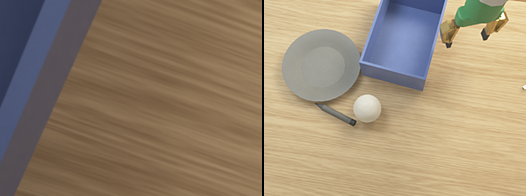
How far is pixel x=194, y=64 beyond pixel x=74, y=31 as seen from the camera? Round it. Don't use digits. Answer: Four centimetres
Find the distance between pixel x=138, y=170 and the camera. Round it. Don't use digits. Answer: Twenty-six centimetres
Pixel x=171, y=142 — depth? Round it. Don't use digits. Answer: Twenty-six centimetres
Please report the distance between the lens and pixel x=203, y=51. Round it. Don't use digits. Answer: Twenty-four centimetres
